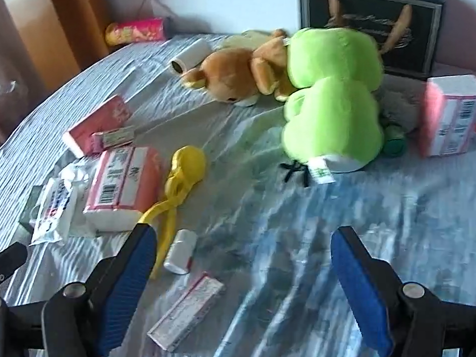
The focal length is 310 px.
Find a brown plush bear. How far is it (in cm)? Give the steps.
Position in the image: (231, 73)
Edges: (231, 48), (241, 103)
Size in the image = sqrt((241 - 231)^2 + (103 - 48)^2) = 56 px
True size: about 9.4 cm
Depth = focal length * true size / size in the image = 310 * 9.4 / 56 = 52.0 cm
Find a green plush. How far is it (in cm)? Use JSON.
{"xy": [334, 64], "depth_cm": 37.6}
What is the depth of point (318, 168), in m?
0.377
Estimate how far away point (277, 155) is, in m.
0.452
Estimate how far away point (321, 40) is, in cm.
38.5
